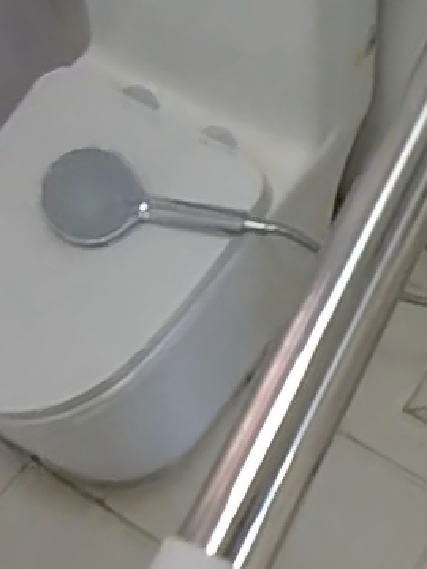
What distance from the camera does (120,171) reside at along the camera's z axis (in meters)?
1.171

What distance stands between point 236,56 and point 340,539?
0.696 m

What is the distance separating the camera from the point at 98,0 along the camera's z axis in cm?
127.7

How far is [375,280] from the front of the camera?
245 millimetres

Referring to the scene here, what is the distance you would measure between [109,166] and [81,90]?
148 mm

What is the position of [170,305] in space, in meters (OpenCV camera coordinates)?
(-0.054, 0.029, 1.211)

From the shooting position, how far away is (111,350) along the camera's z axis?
3.882 feet

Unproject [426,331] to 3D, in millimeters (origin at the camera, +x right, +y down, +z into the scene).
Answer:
(350, 77, 1489)

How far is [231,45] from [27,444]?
654mm

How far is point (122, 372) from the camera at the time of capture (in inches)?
46.71

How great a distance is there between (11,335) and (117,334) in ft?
0.428

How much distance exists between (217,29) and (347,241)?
1.058m

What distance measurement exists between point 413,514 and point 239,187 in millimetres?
551

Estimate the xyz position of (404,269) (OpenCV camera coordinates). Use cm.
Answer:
(5.2, -0.4, 24.9)

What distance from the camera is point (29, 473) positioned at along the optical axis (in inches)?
58.09

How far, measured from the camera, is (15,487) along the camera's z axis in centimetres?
147.4

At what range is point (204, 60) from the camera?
49.70 inches

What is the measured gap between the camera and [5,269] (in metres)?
1.160
